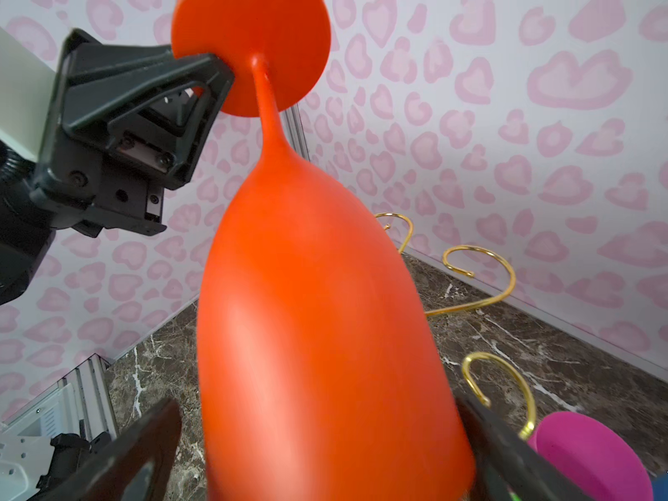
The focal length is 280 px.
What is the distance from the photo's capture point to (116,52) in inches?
5.03

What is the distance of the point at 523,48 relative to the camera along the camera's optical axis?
1.306 feet

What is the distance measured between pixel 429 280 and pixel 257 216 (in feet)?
2.066

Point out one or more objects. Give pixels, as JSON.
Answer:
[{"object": "orange wine glass", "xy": [306, 325]}]

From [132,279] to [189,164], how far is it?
663 millimetres

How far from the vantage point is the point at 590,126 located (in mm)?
395

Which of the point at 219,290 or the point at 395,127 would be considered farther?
the point at 395,127

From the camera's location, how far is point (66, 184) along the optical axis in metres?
0.123

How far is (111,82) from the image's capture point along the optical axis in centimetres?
12.4

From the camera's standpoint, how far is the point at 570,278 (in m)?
0.517

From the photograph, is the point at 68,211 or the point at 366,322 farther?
the point at 68,211

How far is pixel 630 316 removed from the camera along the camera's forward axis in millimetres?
484

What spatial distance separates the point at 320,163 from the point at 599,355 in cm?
72.4

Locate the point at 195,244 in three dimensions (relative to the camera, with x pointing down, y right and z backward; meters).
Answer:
(-0.016, -0.385, -0.748)

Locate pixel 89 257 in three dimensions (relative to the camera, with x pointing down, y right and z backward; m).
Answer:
(0.014, -0.545, -0.583)

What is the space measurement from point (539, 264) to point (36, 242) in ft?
2.265

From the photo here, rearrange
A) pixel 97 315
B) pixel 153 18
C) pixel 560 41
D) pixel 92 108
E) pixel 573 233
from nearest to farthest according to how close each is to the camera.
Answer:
pixel 92 108 → pixel 560 41 → pixel 573 233 → pixel 153 18 → pixel 97 315

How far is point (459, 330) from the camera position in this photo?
1.861 ft
